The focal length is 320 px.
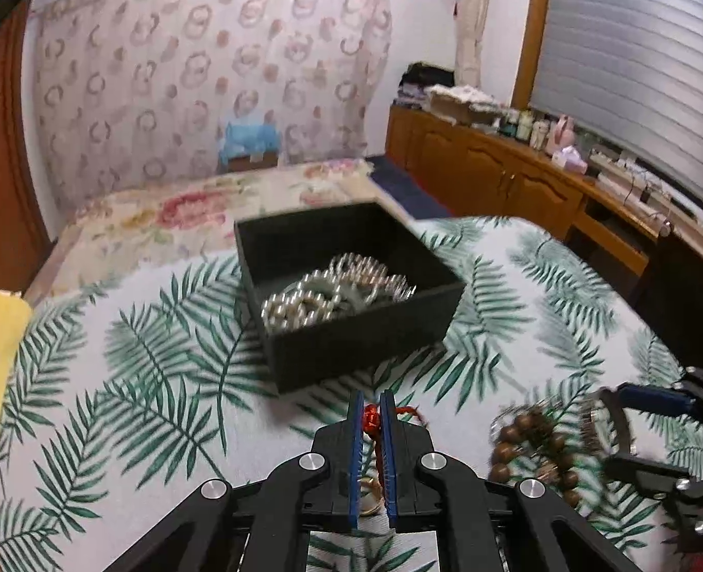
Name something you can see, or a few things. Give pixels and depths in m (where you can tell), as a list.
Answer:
- black open box (362, 326): 0.173 m
- wooden bead bracelet (532, 450)
- red cord bracelet (371, 417)
- floral cover (192, 212): 0.972 m
- silver bangle (604, 424)

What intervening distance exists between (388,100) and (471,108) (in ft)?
2.632

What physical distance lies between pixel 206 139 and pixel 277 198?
3.507 feet

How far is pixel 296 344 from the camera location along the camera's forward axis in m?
0.159

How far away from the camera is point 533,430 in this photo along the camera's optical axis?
0.159 meters

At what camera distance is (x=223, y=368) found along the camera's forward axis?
0.196 m

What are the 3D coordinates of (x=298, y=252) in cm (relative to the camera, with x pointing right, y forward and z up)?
(-4.6, 27.1, 2.9)

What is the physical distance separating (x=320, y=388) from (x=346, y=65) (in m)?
2.127

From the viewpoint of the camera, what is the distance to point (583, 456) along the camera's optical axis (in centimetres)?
15.2

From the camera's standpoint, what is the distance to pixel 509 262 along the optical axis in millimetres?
328

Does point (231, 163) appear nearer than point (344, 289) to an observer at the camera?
No

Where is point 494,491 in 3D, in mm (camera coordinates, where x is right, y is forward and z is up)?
(37, 64, -53)

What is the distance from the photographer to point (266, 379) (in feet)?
0.633

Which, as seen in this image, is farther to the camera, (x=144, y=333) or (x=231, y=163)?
(x=231, y=163)

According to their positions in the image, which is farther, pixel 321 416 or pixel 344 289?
pixel 344 289

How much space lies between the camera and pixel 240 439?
0.522 feet

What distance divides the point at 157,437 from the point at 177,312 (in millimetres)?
109

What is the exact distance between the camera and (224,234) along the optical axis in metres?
0.864
